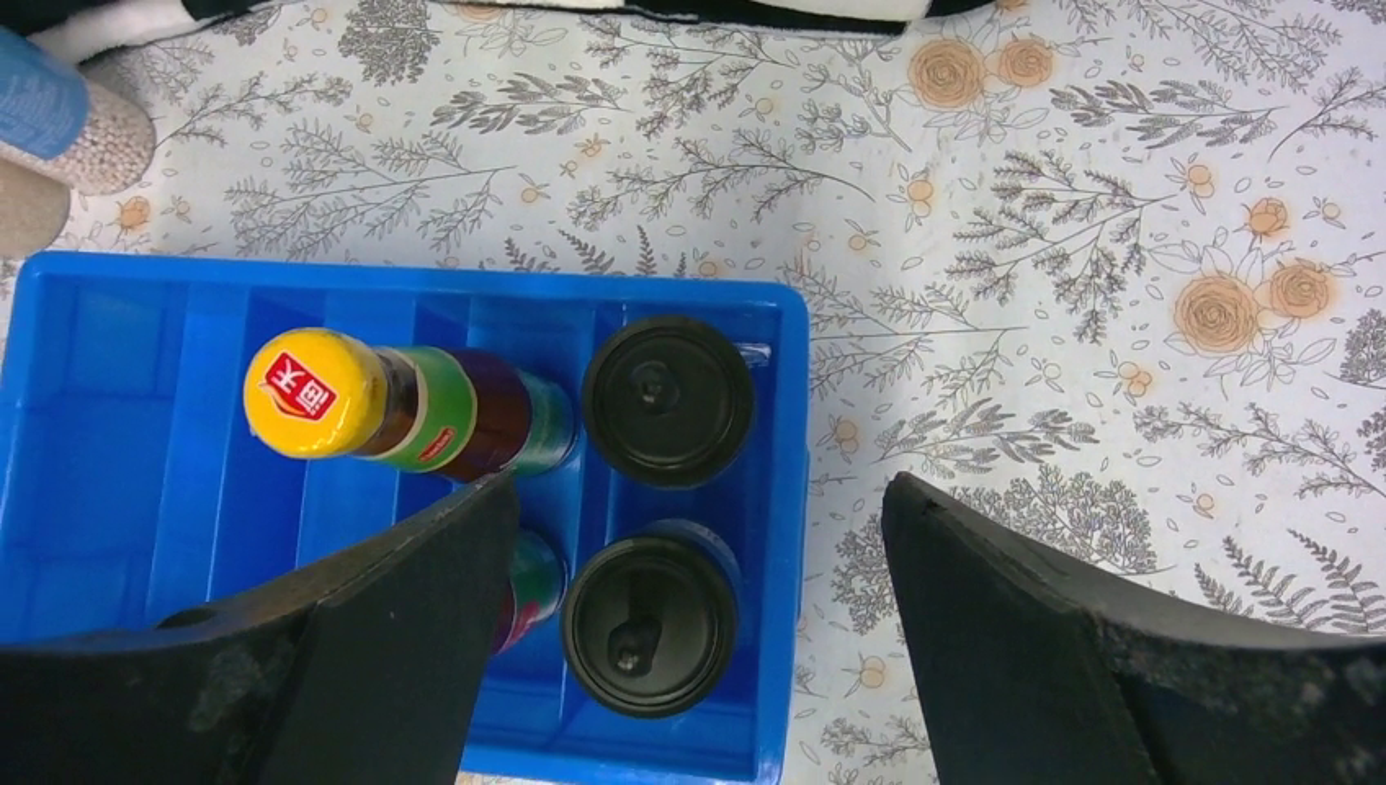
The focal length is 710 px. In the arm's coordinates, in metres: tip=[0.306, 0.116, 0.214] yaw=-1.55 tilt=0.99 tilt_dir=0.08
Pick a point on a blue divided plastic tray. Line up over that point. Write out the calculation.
Blue divided plastic tray: at (98, 344)
Where the gripper would land: (737, 484)
Gap right in the picture ≈ -0.303 m
Gap up in the picture ≈ 0.067 m
Picture right, in the arm's axes = (cos(yaw), sin(yaw)) = (cos(-1.55), sin(-1.55)) = (0.021, -1.000)
Picture up, in the arm's axes = (-sin(yaw), cos(yaw)) = (1.000, 0.021)
Move = gap right · picture right + gap up · picture up = -0.303 · (0.021, -1.000) + 0.067 · (1.000, 0.021) = (0.061, 0.304) m
Target = tip + move = (0.306, 0.116) + (0.061, 0.304) = (0.367, 0.420) m
Distance to move = √(0.061² + 0.304²) = 0.310 m
Already lined up (within 0.02 m)? 0.310 ≥ 0.02, so no
